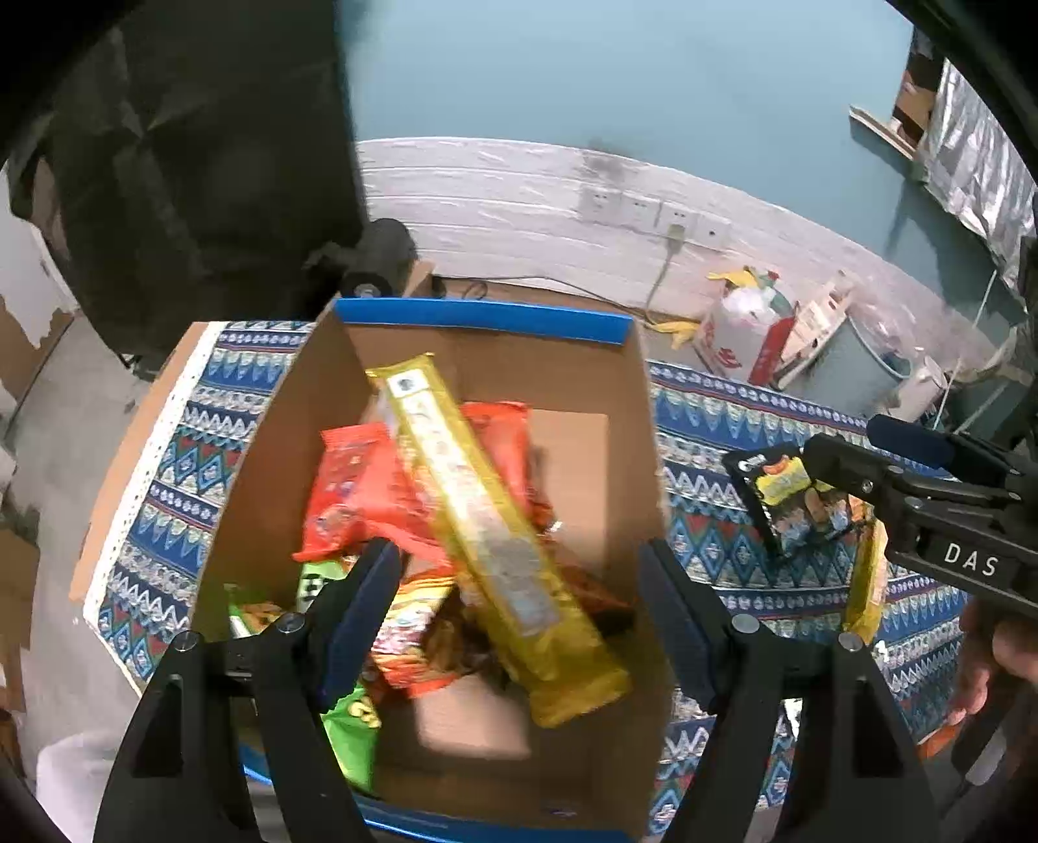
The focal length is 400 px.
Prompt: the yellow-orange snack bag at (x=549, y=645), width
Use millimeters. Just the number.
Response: 37

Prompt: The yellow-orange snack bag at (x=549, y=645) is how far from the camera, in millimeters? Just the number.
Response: 142

